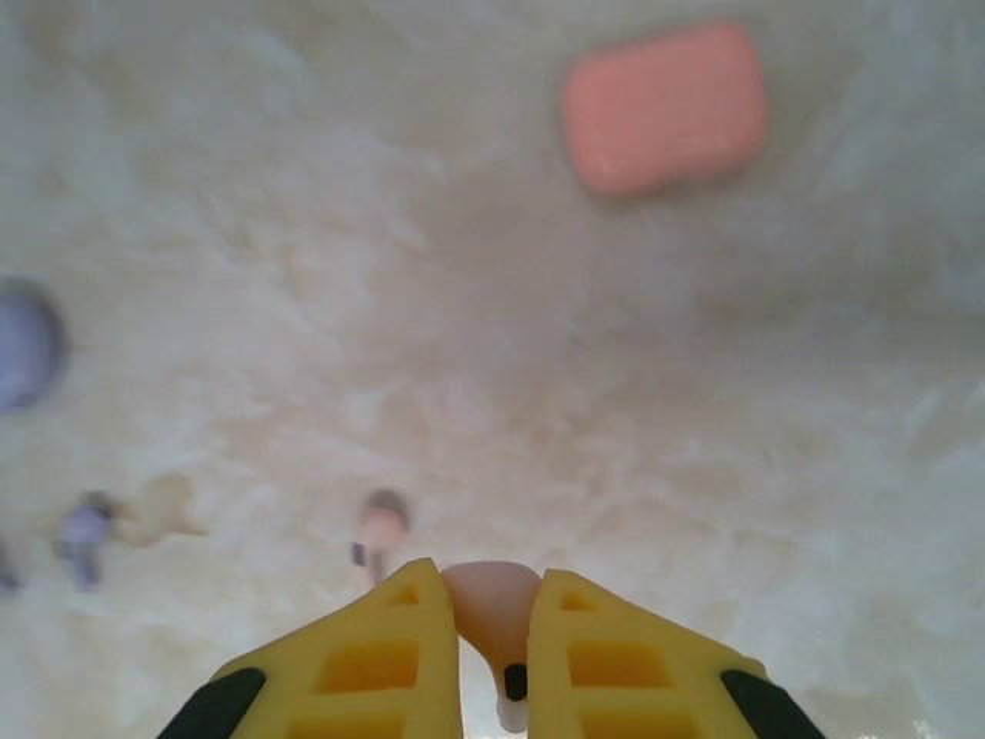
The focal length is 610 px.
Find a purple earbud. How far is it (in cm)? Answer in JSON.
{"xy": [85, 528], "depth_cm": 22.9}
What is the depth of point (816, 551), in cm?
18.0
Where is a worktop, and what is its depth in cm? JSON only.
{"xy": [508, 341], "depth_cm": 20.6}
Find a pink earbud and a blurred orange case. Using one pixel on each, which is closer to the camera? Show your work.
Pink earbud: pixel (490, 615), depth ≈ 8.2 cm
Blurred orange case: pixel (665, 105), depth ≈ 17.8 cm
Comparison: 8.2 < 17.8
Closer: pink earbud
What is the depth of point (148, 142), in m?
0.244
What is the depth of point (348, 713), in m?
0.058
